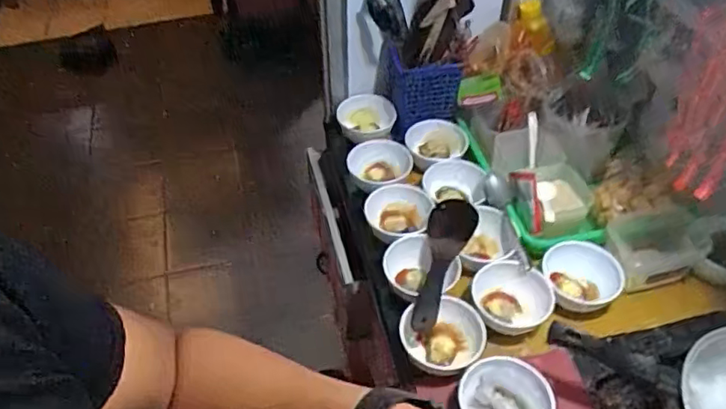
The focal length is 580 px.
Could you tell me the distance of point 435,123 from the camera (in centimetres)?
88.2

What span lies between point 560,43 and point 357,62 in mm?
315

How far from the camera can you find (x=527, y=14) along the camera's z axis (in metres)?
0.875

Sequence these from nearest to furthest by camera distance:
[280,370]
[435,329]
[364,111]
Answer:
1. [280,370]
2. [435,329]
3. [364,111]

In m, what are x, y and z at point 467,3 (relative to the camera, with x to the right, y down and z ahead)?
(0.149, -0.287, 0.824)

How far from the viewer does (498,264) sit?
0.704 m

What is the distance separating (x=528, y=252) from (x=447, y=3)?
0.342 metres

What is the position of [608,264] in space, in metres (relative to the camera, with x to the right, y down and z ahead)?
(0.307, 0.074, 0.721)

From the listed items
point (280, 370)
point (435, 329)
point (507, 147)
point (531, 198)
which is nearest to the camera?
point (280, 370)

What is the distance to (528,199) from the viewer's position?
0.745 m

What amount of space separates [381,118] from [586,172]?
323mm

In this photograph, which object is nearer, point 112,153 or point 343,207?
point 343,207

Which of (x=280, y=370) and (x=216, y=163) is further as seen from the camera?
(x=216, y=163)

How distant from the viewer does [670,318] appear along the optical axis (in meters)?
0.718

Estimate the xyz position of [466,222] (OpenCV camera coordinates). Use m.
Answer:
(0.133, 0.024, 0.743)

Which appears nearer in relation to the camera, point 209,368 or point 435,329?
point 209,368

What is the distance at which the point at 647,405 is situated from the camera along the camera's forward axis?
64.7 cm

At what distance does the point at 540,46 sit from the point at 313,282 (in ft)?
2.012

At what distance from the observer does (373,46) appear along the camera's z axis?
87.0 cm

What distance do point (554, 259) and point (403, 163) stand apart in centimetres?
25.4

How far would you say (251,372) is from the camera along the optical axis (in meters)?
0.410

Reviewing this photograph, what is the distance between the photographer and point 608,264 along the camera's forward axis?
72.1 cm

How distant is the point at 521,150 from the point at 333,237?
0.302 metres
